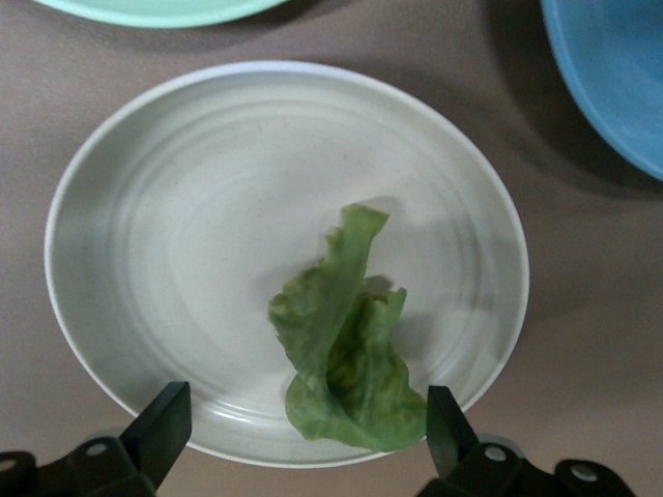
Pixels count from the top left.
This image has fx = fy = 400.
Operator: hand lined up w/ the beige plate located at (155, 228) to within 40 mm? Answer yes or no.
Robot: no
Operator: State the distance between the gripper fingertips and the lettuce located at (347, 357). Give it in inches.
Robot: Around 1.0 in, I'd say.
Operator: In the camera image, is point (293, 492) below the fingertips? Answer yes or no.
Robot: Yes.
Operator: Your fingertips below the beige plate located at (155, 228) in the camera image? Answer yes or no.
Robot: Yes.
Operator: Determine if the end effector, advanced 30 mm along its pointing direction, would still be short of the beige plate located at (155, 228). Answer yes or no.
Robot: no
